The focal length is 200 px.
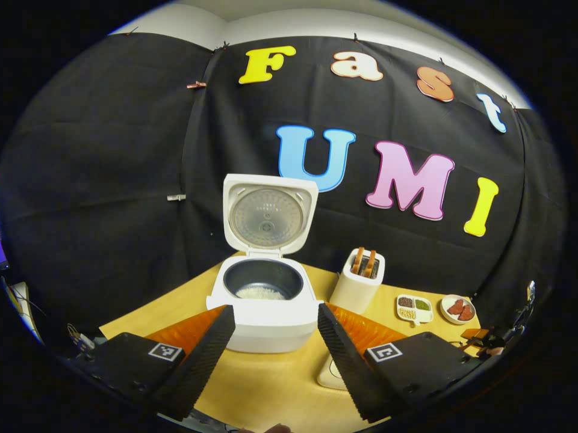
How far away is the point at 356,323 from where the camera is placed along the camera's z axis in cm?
10.6

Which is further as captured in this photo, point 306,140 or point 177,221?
point 177,221

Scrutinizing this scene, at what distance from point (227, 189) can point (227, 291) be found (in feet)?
0.91

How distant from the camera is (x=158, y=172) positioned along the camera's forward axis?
2.452 ft

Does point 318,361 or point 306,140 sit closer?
point 318,361

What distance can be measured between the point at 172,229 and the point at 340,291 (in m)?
0.88

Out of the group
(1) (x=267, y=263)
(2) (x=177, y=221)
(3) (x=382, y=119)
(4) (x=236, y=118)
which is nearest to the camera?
(1) (x=267, y=263)

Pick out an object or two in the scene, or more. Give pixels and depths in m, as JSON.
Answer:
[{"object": "rice-filled cooker", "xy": [263, 300], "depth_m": 0.313}]

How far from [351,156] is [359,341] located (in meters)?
0.74

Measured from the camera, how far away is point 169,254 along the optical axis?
89.4cm

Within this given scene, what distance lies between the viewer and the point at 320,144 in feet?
2.39

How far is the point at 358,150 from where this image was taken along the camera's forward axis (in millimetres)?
691

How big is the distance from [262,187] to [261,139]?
0.45 metres

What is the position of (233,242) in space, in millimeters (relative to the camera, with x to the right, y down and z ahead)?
(-157, 83, 529)

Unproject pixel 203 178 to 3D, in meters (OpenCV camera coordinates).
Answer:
(-0.429, -0.219, 0.886)

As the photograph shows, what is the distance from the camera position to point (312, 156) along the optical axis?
752 mm

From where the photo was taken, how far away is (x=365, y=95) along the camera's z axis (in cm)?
60.2

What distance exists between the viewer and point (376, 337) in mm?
85
